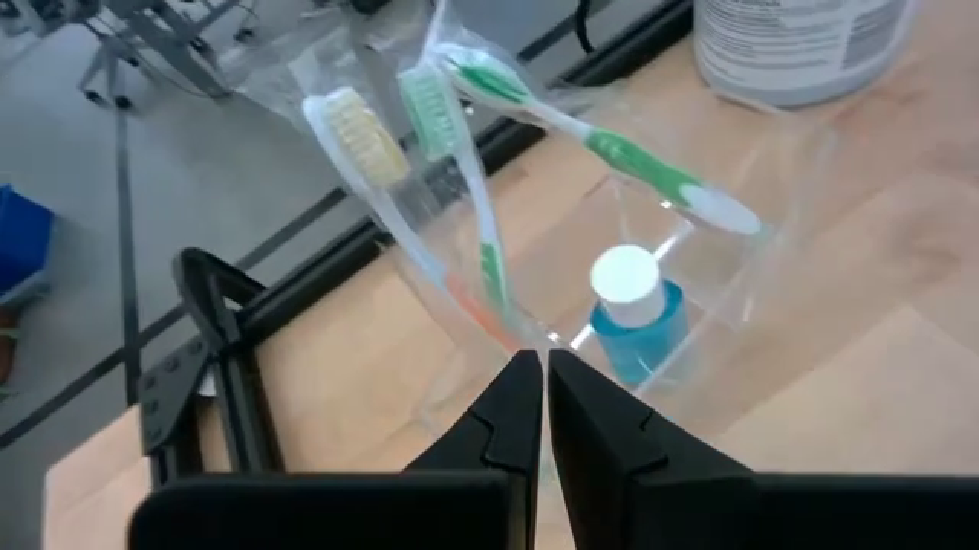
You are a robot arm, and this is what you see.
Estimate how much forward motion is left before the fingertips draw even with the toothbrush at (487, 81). 6.4 cm.
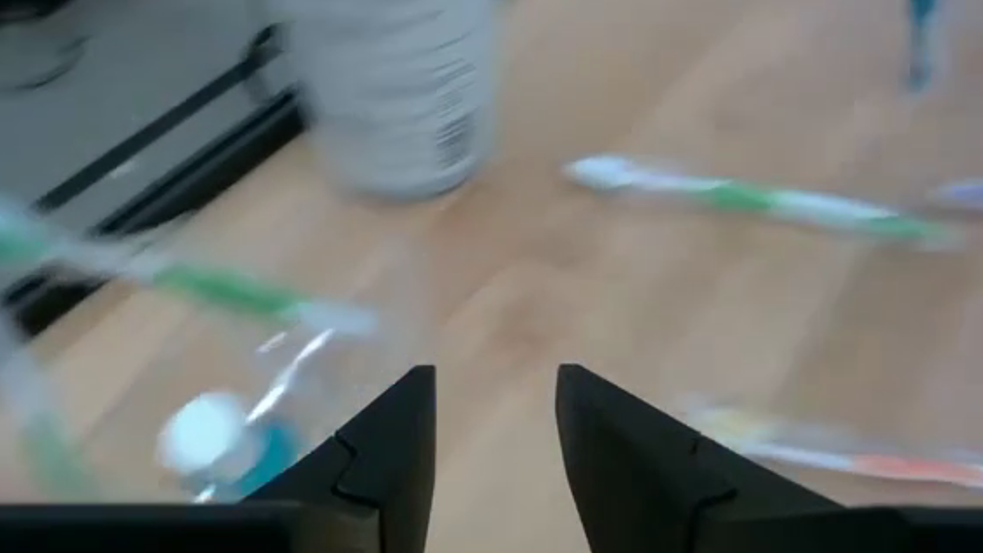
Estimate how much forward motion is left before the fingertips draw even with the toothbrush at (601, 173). 22.4 cm.
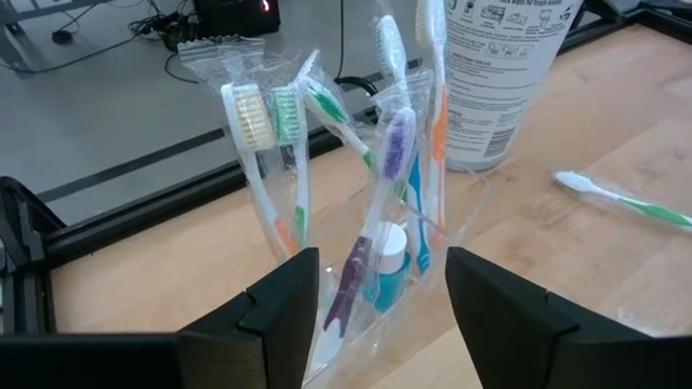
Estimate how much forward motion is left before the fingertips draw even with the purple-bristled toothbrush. 7.6 cm.
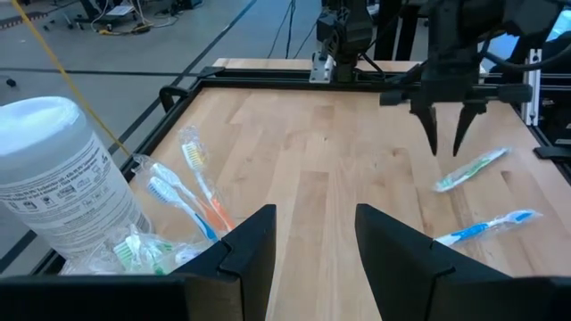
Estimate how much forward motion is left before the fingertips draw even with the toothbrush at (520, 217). 25.3 cm.
